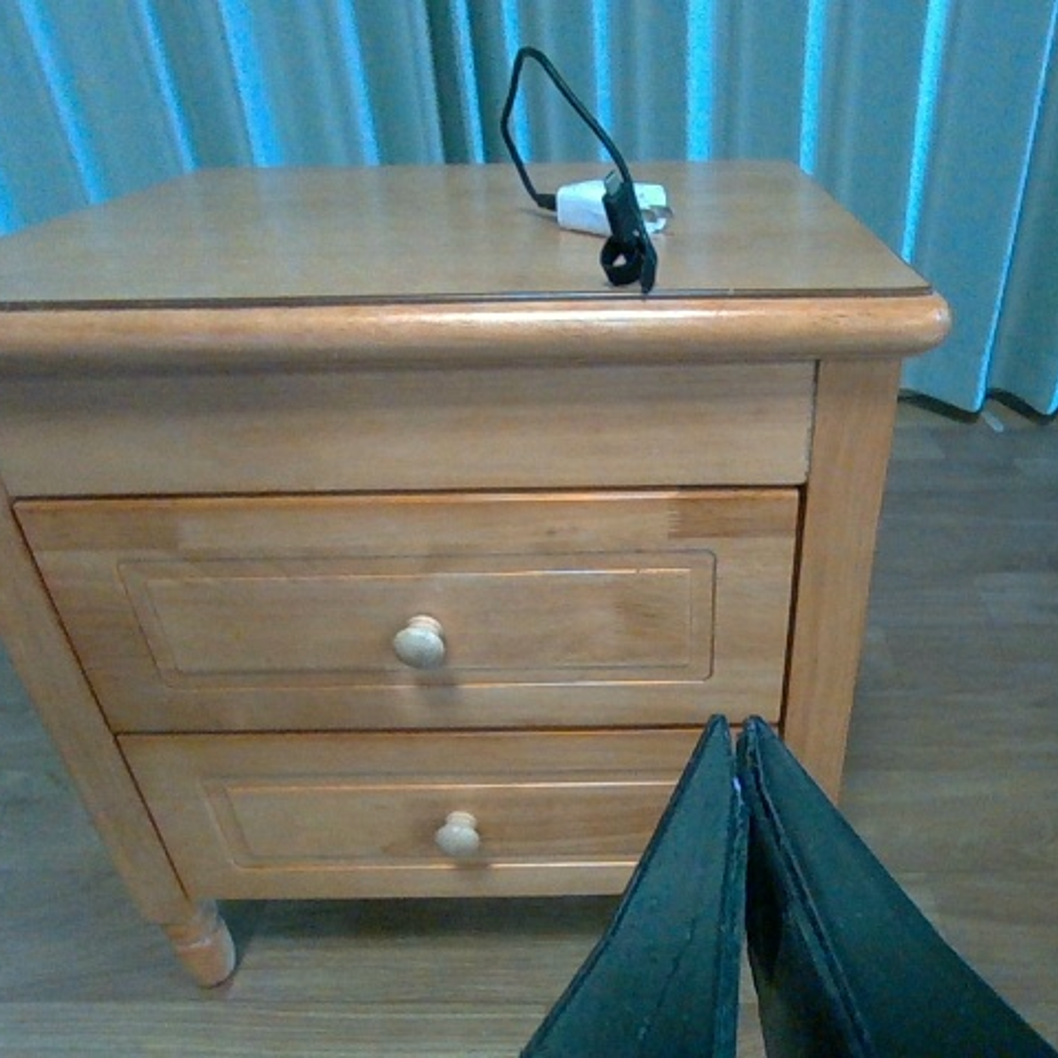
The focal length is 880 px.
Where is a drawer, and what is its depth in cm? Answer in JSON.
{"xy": [605, 607], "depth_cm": 44.0}
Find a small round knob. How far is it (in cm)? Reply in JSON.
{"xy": [417, 644], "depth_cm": 42.6}
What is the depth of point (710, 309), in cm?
35.5
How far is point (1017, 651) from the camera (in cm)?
91.9
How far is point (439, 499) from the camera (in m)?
0.408
